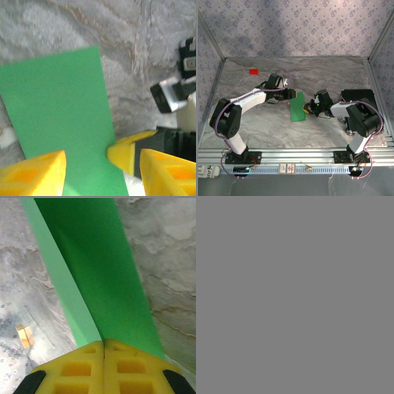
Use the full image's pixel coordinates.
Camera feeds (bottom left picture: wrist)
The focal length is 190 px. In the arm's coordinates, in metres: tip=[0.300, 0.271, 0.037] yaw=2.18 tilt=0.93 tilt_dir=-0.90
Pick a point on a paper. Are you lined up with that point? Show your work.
Paper: pixel (87, 248)
Going straight down, the gripper lands at: (134, 330)
Error right in the image ≈ -0.040 m
Error up in the image ≈ 0.037 m
Image right, in the arm's axes = (cos(yaw), sin(yaw)) = (cos(2.18), sin(2.18)) = (-0.572, 0.820)
Image up, in the arm's axes = (-sin(yaw), cos(yaw)) = (-0.820, -0.572)
Move = error right × image right + error up × image up = -0.040 × (-0.572, 0.820) + 0.037 × (-0.820, -0.572) = (-0.007, -0.054) m
Goal = tip + move = (0.300, 0.271) + (-0.007, -0.054) = (0.293, 0.217) m
Length of the move = √((-0.007)² + (-0.054)²) = 0.054 m
Lined up (within 0.02 m)? 0.054 ≥ 0.02, so no
